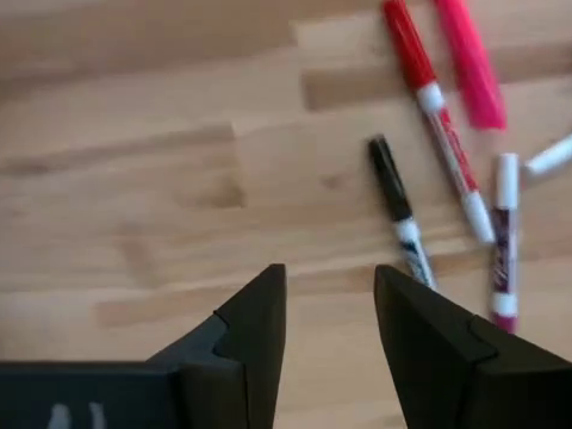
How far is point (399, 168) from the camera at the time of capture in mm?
207

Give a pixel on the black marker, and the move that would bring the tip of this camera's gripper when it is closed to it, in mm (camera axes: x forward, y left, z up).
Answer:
[395,204], offset (98, -45, 26)

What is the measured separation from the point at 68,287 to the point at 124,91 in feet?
0.39

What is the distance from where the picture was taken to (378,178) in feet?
0.68

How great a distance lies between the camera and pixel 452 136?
0.20 m

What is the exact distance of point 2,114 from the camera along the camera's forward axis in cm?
20.9

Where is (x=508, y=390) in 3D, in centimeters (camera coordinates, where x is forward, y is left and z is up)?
(4.9, -3.0, -2.3)

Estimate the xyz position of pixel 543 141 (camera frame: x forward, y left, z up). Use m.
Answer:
(0.200, -0.138, 0.039)

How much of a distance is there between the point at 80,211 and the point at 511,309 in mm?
253

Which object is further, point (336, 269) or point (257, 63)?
point (336, 269)

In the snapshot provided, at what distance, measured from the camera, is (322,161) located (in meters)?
0.21

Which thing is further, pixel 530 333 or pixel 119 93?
pixel 530 333

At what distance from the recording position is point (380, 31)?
19.2cm

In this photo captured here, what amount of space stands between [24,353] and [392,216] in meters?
0.24

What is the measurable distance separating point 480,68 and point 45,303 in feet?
0.90

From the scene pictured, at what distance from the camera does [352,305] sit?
0.23 meters

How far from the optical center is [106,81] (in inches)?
8.00
